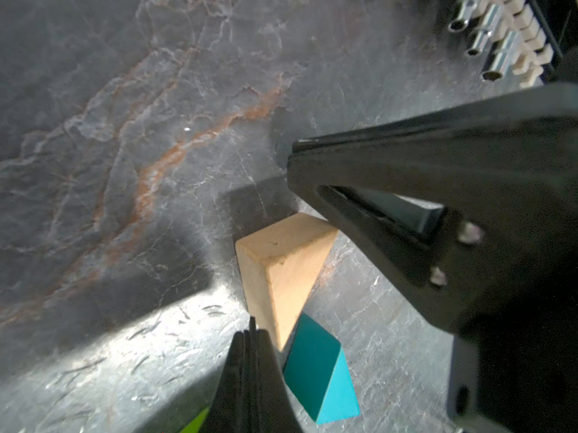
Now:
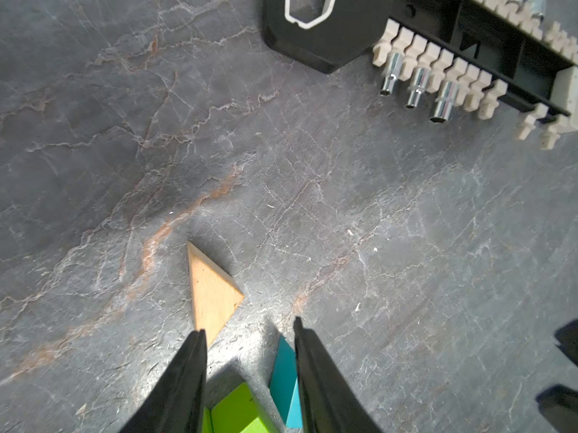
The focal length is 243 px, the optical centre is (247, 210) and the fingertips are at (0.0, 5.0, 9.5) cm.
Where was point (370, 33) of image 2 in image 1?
out of view
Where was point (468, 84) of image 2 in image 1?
[526, 41]
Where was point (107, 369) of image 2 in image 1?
[66, 371]
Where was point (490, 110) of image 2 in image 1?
[534, 76]
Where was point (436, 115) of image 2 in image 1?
[493, 69]
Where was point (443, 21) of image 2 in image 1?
out of view
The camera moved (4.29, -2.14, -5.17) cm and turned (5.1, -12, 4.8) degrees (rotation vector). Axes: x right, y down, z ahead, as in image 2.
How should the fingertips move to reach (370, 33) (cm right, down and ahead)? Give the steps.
In image 1: out of view, so can't triangulate
Estimated depth ≈ 16.2 cm
Right of the camera ≈ 8.2 cm
Down from the camera ≈ -11.1 cm
From the fingertips = (right, down, depth) - fingertips = (8.2, -11.1, 16.2) - (0.0, 5.0, 9.5) = (8.2, -16.1, 6.7) cm
Would the fingertips close on that exact spot? no
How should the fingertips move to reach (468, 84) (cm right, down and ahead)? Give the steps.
In image 1: (526, 41)
Lens distortion: small
Without the rotation = (526, 41) rotated by (-5.1, 12, -4.8) degrees = (632, -6)
Parallax in x = 632 - 468 = 164 px
Pixels from centre = 632 - 247 = 385 px
Depth = (focal length × move right - pixels from centre × move ahead) / parallax = (243 × 4.29 - 385 × (-5.17)) / 164 = (1042.47 - (-1990.45)) / 164 = 3032.92 / 164 = 18.5 cm
Right of the camera ≈ 16.9 cm
Down from the camera ≈ -9.0 cm
From the fingertips = (right, down, depth) - fingertips = (16.9, -9.0, 18.5) - (0.0, 5.0, 9.5) = (16.9, -14.0, 9.0) cm
Would the fingertips close on that exact spot? no
